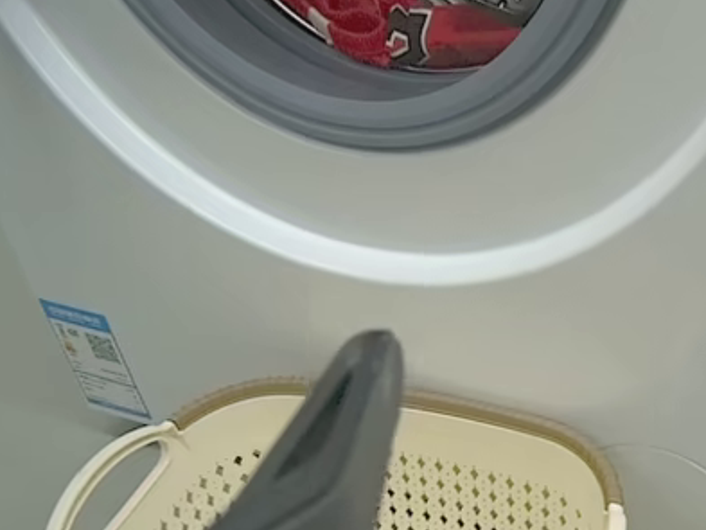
**Question:** Of point (117,162) and point (516,155), which lies nearer to the camera?
**Answer:** Point (516,155).

**Question:** What margin of depth does point (123,424) have over point (189,378)? Measure in m. No need to be exact.
**Answer:** 0.11 m.

**Question:** Measured from the camera, is point (311,191) farther than point (543,121)?
**Answer:** Yes.

